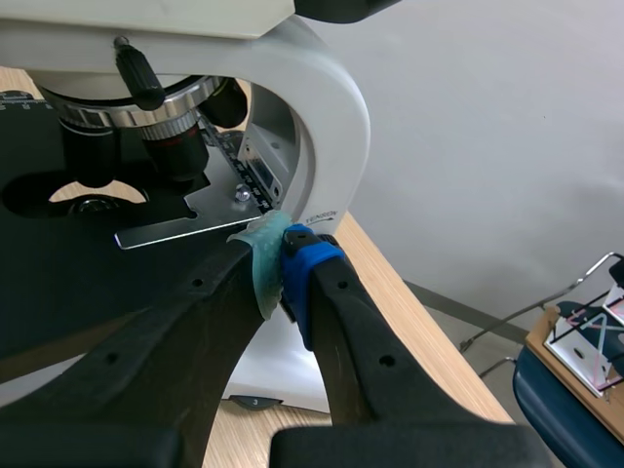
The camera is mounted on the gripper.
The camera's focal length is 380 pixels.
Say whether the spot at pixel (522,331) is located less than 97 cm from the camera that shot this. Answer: No.
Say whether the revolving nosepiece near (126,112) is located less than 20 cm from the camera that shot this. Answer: Yes.
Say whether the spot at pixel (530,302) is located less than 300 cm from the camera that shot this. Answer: Yes.
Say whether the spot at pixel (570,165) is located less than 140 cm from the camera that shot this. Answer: Yes.
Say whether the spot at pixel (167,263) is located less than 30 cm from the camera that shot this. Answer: Yes.
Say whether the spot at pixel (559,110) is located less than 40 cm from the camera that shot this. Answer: No.
